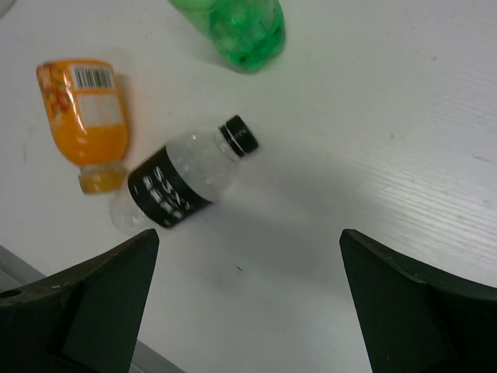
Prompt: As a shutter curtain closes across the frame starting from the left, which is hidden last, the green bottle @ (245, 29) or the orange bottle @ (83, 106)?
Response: the green bottle

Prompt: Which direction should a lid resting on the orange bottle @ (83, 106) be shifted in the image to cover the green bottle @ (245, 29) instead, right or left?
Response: right

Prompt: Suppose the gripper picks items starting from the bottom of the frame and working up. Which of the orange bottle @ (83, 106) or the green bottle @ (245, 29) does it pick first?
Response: the orange bottle

